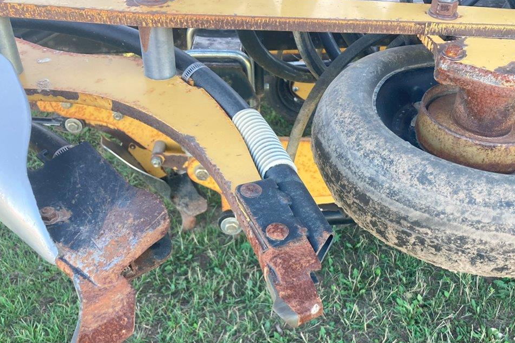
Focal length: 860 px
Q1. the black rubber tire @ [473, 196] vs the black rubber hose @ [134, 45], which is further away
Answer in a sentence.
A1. The black rubber hose lies farther out.

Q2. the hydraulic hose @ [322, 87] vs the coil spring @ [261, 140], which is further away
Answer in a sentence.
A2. The hydraulic hose lies farther out.

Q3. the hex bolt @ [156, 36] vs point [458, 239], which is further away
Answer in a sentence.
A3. The hex bolt @ [156, 36] lies farther out.

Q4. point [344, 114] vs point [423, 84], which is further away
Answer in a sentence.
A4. Point [423, 84] lies farther out.

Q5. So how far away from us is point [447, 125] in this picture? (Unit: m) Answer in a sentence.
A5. Point [447, 125] sits about 1.41 m away.

